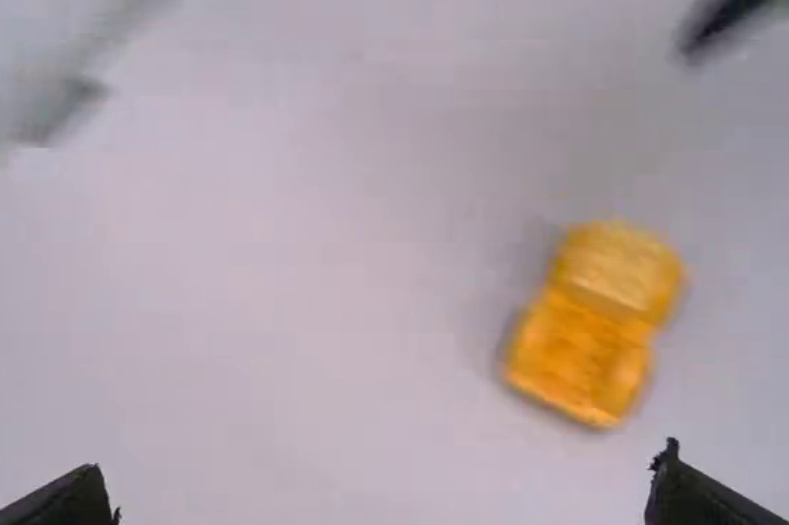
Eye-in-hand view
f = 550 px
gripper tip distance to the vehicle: 7.4 inches
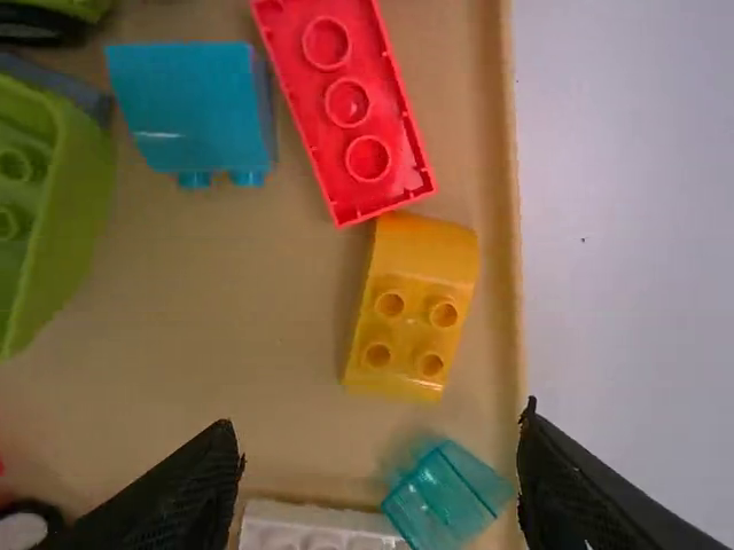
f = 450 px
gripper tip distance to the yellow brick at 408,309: 1.8 inches
